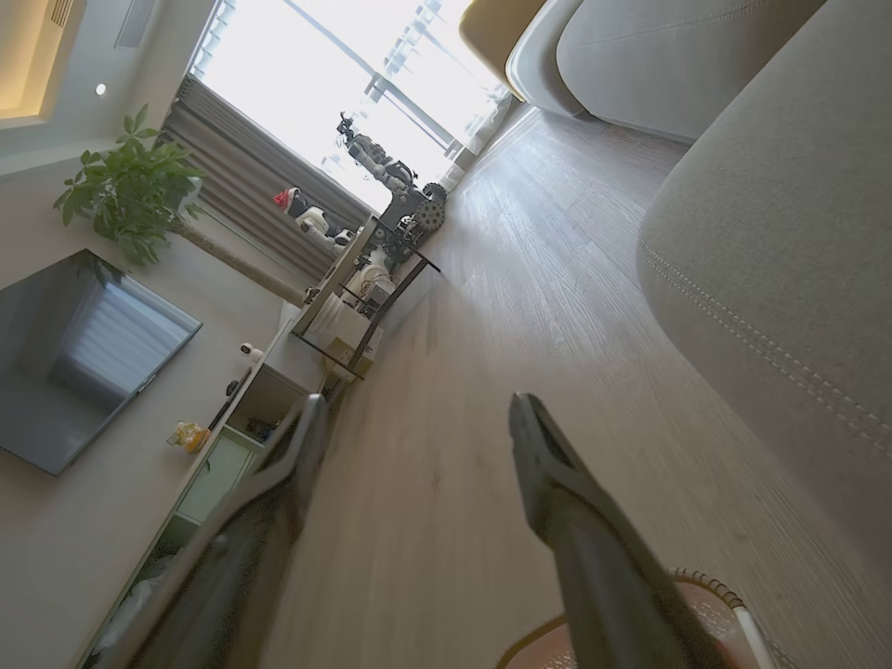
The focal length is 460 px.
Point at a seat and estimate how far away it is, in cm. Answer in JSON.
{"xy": [842, 233], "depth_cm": 22.4}
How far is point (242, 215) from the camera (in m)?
4.064
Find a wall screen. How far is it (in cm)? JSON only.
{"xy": [34, 362], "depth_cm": 213.6}
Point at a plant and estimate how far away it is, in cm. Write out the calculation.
Location: (131, 196)
Endpoints: (97, 233), (178, 142)
Apparent span = √((178 - 97)² + (233 - 142)²) = 122 px
Actual span ≈ 90.6 cm
Depth = focal length × actual span / apparent span = 460 × 90.6 / 122 = 341.6 cm
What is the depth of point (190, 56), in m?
3.668
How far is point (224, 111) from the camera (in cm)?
384.4
